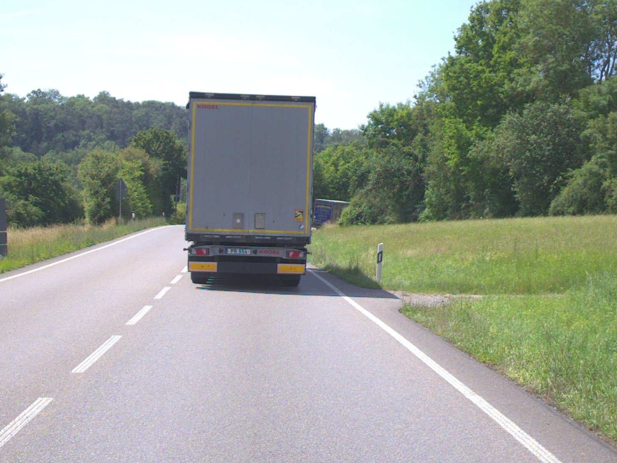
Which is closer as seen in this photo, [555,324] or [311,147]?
[555,324]

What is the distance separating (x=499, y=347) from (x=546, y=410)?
503 cm

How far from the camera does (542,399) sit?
12838mm

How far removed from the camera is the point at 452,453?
9543mm

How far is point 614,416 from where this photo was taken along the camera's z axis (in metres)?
11.2

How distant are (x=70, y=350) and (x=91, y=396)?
4066mm

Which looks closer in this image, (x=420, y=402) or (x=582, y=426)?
(x=582, y=426)

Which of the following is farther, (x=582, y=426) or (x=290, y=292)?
(x=290, y=292)

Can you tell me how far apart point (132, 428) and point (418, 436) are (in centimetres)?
206

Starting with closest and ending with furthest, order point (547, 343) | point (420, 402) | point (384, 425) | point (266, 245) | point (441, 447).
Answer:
point (441, 447) → point (384, 425) → point (420, 402) → point (547, 343) → point (266, 245)

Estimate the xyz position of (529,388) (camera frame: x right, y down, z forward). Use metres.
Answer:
(2.07, 1.47, 13.66)

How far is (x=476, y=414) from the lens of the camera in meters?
11.4

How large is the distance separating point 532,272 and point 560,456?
23.8 metres

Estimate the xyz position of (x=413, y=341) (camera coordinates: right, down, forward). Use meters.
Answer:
(1.33, 1.39, 18.40)

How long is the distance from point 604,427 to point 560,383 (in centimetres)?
246

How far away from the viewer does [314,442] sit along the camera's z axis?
9.97m

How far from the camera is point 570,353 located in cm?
1604

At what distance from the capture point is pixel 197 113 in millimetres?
28109

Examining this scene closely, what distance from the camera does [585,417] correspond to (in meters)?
11.5

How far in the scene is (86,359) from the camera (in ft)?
49.7

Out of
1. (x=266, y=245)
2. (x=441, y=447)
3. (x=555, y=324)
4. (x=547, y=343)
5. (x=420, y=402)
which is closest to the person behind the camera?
(x=441, y=447)

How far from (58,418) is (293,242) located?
1799cm

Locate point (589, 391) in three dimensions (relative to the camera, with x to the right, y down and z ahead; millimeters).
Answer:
(2469, 1394, 12784)
